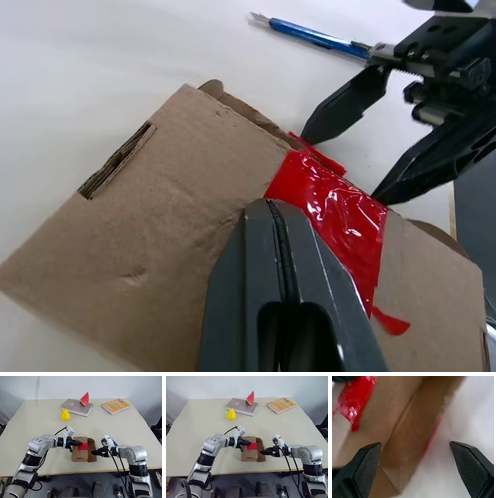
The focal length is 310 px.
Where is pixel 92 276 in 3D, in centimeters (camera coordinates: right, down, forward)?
(-3.9, 2.3, 7.7)

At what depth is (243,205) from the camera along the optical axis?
0.341 feet

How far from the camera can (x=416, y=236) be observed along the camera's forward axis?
0.12 metres

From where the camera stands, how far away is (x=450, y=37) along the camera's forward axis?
0.480 feet

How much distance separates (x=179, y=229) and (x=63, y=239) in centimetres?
3.0

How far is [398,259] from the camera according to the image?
0.11 meters

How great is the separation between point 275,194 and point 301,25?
21.7cm

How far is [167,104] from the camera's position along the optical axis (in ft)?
0.39

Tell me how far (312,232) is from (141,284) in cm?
4.7

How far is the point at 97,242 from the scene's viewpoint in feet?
0.26

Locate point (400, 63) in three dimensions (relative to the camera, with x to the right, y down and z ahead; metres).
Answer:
(0.085, -0.068, 0.167)

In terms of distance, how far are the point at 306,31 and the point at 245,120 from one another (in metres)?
0.18

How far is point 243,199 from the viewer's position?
10.5 cm

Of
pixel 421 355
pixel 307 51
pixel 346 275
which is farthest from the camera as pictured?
pixel 307 51

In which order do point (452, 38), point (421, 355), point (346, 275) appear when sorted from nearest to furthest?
point (346, 275), point (421, 355), point (452, 38)

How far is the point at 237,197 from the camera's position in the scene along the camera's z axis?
0.10 metres

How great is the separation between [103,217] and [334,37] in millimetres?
259

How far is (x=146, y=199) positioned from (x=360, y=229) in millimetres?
75

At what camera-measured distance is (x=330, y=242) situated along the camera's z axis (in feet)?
0.34

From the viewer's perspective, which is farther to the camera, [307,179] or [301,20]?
[301,20]

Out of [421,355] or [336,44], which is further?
[336,44]

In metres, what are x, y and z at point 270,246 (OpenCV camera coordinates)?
(0.005, 0.013, 0.066)
